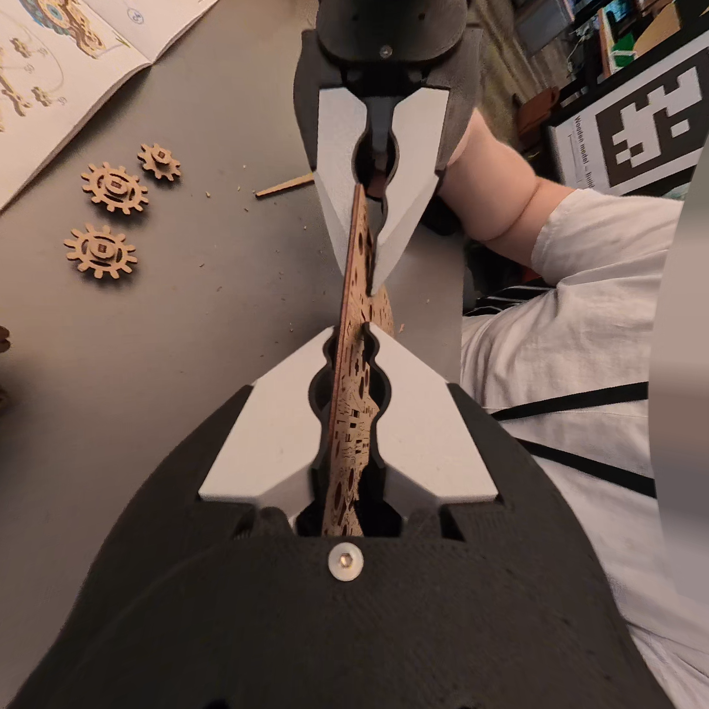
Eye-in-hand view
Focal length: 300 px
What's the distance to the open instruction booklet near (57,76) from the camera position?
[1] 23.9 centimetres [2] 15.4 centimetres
2
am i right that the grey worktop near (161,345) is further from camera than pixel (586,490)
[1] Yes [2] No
2
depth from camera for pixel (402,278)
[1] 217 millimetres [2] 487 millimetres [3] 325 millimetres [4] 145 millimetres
3
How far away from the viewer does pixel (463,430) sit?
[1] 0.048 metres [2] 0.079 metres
2
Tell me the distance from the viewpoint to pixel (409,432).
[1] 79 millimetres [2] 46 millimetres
1
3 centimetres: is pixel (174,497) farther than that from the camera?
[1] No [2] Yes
2
